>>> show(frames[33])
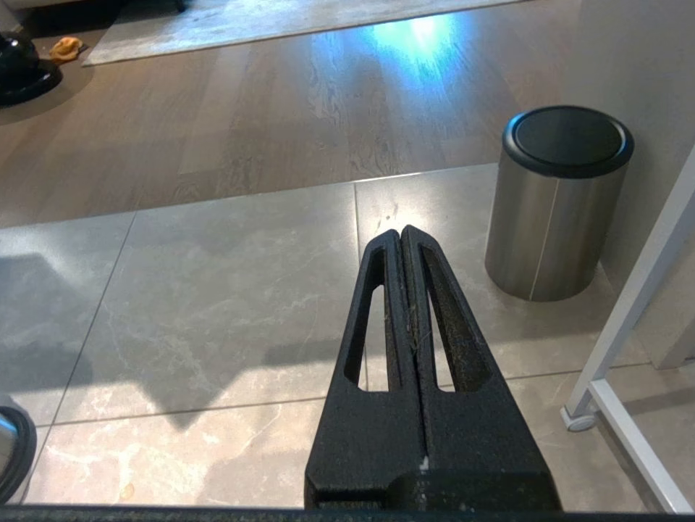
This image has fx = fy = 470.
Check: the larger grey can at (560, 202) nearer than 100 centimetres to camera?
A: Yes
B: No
A: Yes
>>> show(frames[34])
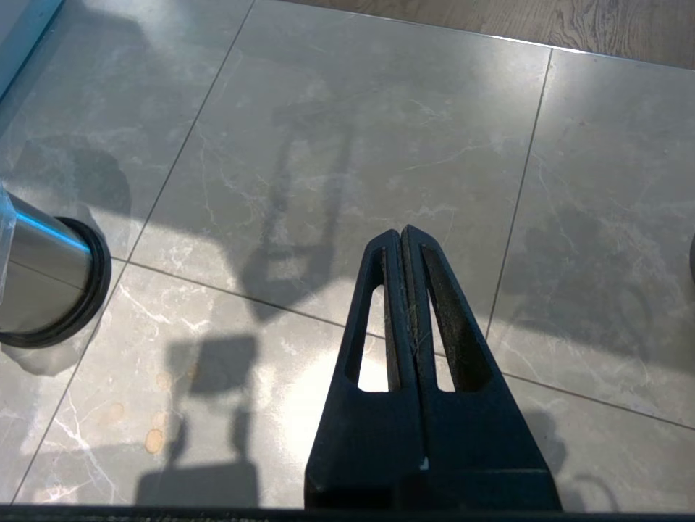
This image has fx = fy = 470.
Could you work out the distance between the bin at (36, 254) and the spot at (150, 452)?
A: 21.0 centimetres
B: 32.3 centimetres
B: 32.3 centimetres
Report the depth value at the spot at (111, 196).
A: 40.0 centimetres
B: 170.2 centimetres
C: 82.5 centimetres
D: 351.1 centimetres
C: 82.5 centimetres
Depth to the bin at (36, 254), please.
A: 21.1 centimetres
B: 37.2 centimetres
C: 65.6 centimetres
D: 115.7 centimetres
C: 65.6 centimetres
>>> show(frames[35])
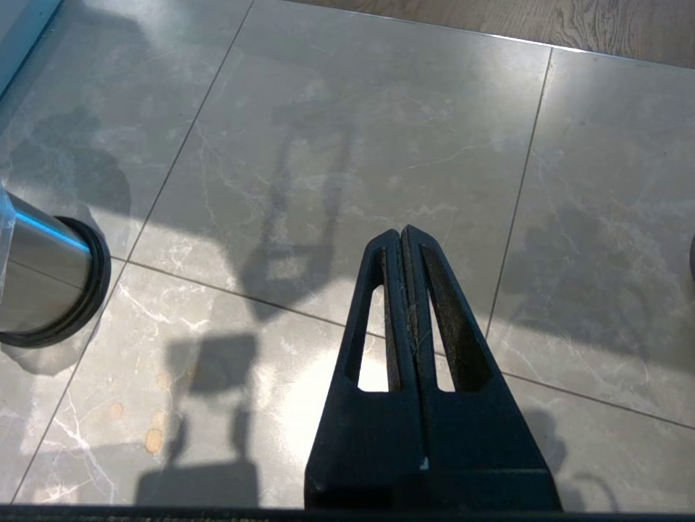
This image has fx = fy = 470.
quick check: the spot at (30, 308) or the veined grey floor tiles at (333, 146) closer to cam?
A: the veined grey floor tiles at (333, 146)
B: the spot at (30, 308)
B: the spot at (30, 308)
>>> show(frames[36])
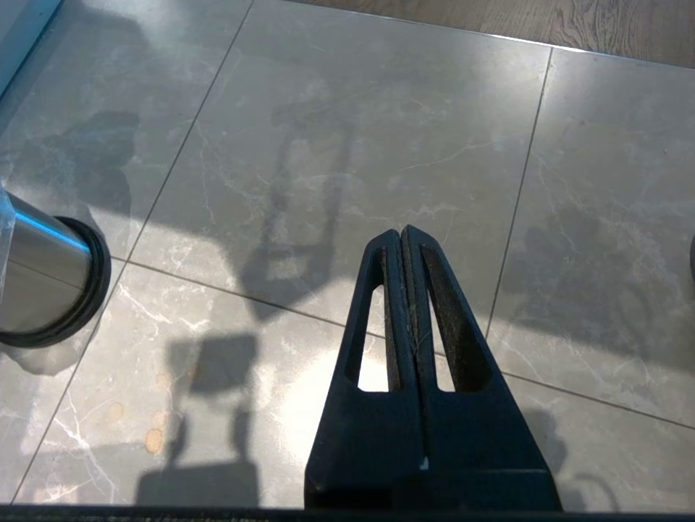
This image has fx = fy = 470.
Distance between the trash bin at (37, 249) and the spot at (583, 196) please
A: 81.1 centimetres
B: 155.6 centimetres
A: 81.1 centimetres
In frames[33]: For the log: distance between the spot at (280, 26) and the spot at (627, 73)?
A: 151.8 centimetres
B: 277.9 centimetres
A: 151.8 centimetres
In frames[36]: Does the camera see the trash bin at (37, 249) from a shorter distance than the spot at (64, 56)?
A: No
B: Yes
B: Yes
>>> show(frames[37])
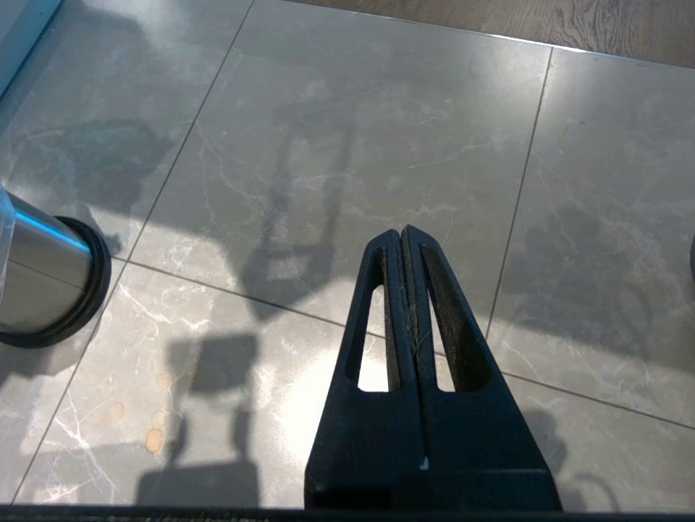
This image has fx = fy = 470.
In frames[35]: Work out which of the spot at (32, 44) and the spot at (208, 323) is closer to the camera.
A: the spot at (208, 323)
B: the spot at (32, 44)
A: the spot at (208, 323)
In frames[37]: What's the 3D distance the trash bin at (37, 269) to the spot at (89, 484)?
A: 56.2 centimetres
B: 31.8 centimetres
B: 31.8 centimetres
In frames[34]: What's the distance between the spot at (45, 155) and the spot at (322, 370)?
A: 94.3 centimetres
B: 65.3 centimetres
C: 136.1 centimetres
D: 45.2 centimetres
B: 65.3 centimetres
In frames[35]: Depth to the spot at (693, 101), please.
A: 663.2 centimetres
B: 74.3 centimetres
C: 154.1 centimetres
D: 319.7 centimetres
B: 74.3 centimetres
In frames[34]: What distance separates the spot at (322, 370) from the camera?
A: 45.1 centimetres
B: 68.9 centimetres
B: 68.9 centimetres
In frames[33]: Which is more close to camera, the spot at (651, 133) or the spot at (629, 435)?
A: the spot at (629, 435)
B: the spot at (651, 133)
A: the spot at (629, 435)
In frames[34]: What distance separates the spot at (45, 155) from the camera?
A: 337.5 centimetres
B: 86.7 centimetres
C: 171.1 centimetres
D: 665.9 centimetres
B: 86.7 centimetres
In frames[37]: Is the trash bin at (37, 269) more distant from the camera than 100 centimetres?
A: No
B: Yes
A: No
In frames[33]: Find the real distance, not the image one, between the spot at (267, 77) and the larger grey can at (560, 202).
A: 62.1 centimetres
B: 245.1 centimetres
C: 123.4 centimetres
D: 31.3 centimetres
C: 123.4 centimetres
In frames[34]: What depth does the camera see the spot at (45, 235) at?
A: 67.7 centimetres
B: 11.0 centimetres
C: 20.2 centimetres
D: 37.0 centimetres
A: 67.7 centimetres
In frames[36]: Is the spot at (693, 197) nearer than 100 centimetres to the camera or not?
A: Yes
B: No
A: Yes
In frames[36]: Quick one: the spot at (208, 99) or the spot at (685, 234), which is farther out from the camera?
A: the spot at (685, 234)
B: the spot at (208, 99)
B: the spot at (208, 99)
